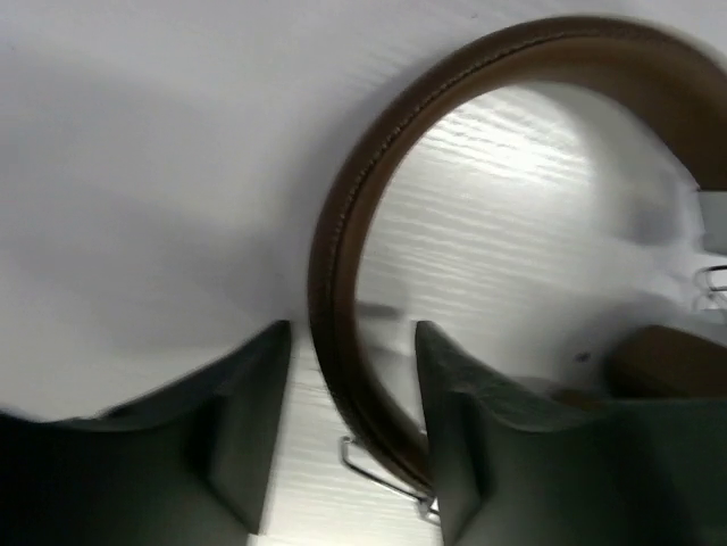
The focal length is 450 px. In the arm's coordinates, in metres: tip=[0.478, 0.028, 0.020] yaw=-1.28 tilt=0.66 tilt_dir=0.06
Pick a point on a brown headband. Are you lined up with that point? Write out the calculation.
Brown headband: at (632, 63)
Going straight down, the gripper lands at: (349, 327)
Gap right in the image ≈ 0.085 m
Gap up in the image ≈ 0.082 m
Image right, in the arm's axes = (cos(yaw), sin(yaw)) = (cos(-1.28), sin(-1.28)) = (0.287, -0.958)
Image up, in the arm's axes = (-sin(yaw), cos(yaw)) = (0.958, 0.287)
Move = gap right × image right + gap up × image up = 0.085 × (0.287, -0.958) + 0.082 × (0.958, 0.287) = (0.103, -0.058) m
Goal = tip + move = (0.478, 0.028) + (0.103, -0.058) = (0.581, -0.030) m
Distance to move = √(0.103² + (-0.058)²) = 0.118 m
Lined up (within 0.02 m)? 0.118 ≥ 0.02, so no
